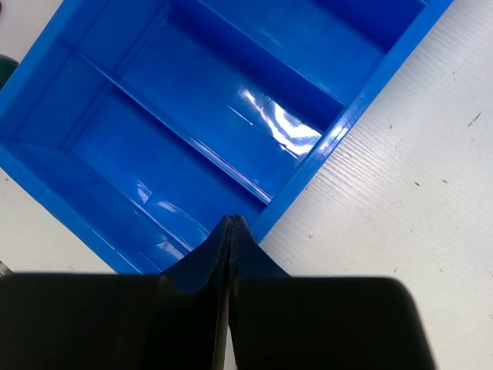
<question>To get my fingers lined up with the blue tray near (158, 117), which way and how far do I move sideways?</question>
<answer>Left: 0.060m</answer>
<question>tcp to the blue tray near (158, 117) along the approach axis, how far</question>
<answer>About 0.099m</answer>
